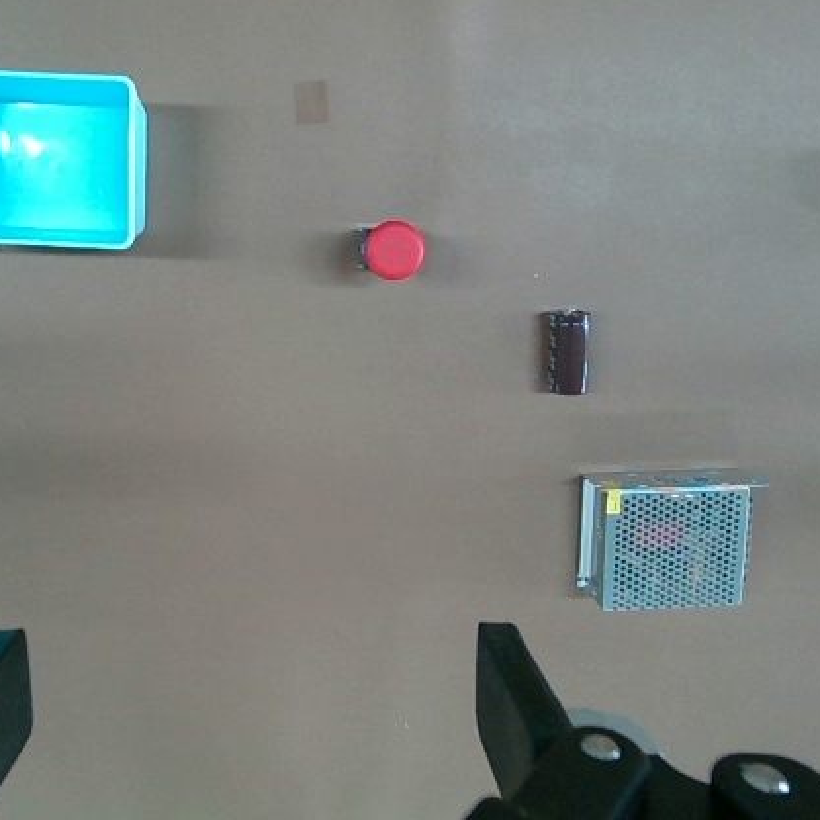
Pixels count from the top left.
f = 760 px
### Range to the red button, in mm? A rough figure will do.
491 mm.

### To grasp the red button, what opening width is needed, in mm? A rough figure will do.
38 mm.

